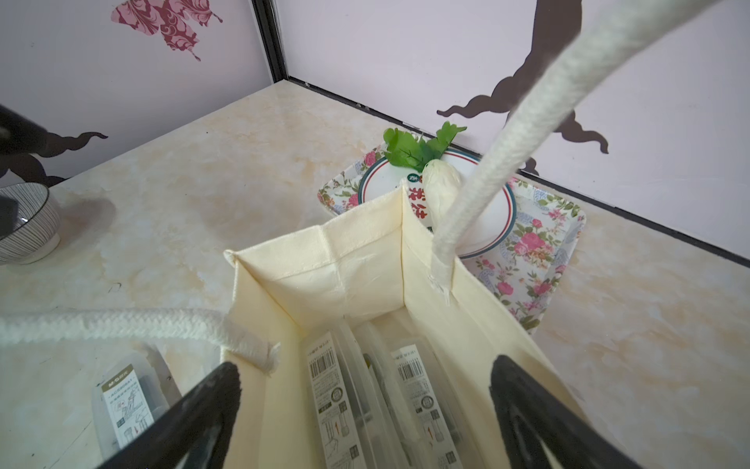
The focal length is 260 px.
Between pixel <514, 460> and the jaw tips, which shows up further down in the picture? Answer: Pixel <514, 460>.
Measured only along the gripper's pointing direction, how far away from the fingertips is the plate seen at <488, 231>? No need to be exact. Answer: 8 in.
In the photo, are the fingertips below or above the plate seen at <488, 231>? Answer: Below.
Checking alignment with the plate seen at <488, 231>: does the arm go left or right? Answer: Right.
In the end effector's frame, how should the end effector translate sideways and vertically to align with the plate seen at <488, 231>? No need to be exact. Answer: Right: 6 in and down: 2 in.
